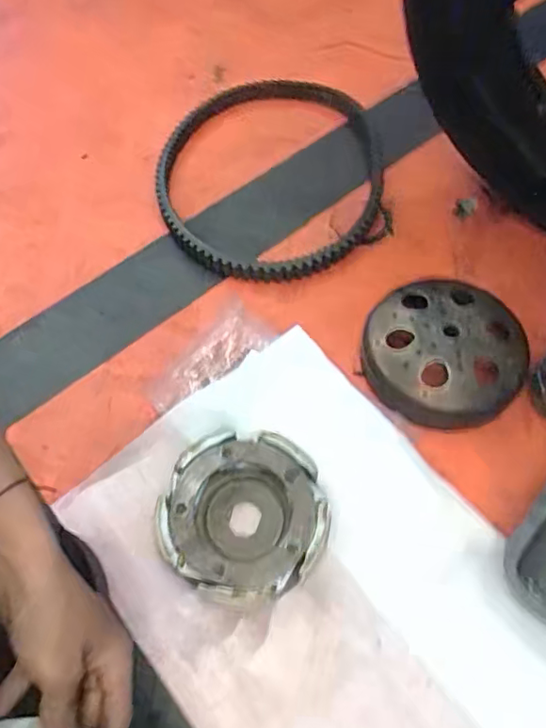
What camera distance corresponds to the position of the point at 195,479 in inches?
19.64

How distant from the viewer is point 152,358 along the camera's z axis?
59.1cm

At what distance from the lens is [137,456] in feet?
1.754

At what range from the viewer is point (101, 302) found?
2.118 feet

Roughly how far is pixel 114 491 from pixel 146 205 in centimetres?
39.2

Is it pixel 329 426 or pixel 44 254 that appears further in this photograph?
pixel 44 254

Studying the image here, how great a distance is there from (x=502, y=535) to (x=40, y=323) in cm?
50.9

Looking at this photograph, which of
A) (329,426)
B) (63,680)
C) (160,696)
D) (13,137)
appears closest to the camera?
(63,680)

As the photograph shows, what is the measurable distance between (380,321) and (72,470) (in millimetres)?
329

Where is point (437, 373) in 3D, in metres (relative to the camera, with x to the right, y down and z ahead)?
(0.152, 0.008, 0.534)

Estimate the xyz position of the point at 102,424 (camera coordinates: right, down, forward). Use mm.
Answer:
(-169, 59, 562)

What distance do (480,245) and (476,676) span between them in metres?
0.475

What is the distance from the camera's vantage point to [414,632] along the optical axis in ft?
1.491

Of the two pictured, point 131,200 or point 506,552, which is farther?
point 131,200

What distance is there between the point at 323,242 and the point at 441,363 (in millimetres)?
206

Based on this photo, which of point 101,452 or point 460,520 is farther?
point 101,452

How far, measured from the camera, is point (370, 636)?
0.456 metres

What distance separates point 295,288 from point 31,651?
42.3 cm

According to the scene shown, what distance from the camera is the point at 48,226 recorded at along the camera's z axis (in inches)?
29.05

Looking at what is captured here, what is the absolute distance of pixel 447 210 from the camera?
708 millimetres

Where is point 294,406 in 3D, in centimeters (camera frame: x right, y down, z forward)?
(1.9, 3.9, 53.0)

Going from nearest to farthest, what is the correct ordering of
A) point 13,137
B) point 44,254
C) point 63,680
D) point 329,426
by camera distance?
point 63,680, point 329,426, point 44,254, point 13,137

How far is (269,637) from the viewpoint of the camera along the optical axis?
1.490ft
